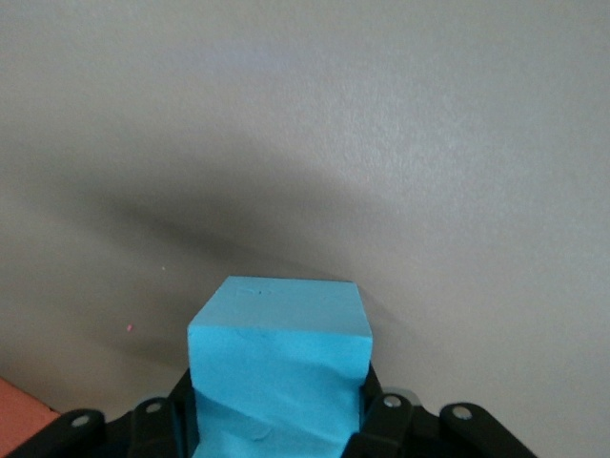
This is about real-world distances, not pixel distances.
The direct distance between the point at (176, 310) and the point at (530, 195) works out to 0.171 m.
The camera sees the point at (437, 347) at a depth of 0.177 m.
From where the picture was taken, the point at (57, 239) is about 0.171 m away.
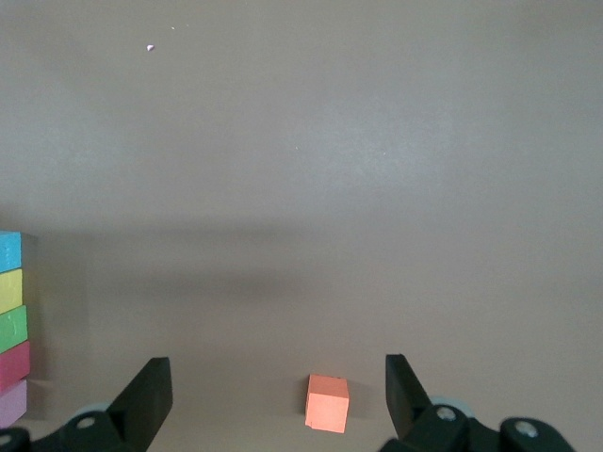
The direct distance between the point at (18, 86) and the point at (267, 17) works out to 0.401 m.
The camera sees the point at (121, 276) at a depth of 0.598 m.
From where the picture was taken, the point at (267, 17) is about 0.543 m away.
